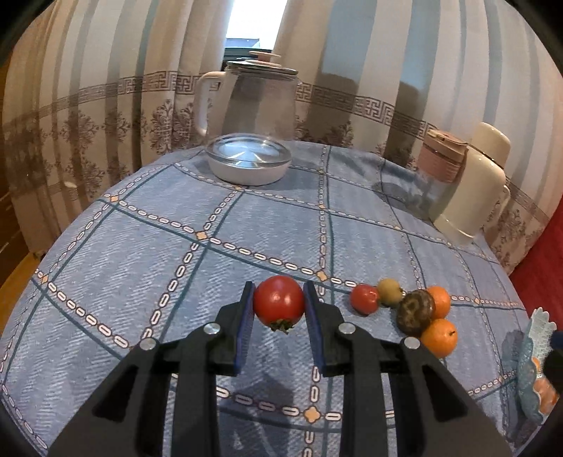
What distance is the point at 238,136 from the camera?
0.35 m

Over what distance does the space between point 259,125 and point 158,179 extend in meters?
0.18

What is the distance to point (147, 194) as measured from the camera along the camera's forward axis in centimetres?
23.2

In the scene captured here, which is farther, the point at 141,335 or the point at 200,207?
the point at 200,207

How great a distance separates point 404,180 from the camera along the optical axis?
0.43 metres

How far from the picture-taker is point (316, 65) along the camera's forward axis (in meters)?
0.39

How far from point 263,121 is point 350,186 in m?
0.20

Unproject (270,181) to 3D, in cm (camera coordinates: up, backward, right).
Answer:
(8.1, -34.4, -1.5)

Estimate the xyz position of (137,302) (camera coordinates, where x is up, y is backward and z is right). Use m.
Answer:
(-0.056, -0.138, -0.112)

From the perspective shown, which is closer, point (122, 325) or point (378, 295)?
point (122, 325)

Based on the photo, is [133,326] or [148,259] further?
[148,259]

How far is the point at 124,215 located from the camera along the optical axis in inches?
7.66

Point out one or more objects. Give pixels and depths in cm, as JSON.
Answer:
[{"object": "red tomato", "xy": [278, 300], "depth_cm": 10.5}, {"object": "bench", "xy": [140, 253], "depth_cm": 17.2}]

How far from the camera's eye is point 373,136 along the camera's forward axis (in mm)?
410

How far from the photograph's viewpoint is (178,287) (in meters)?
0.16

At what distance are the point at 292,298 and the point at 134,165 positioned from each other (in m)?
0.63

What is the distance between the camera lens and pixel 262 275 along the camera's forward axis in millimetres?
194

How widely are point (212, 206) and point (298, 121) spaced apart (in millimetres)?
352
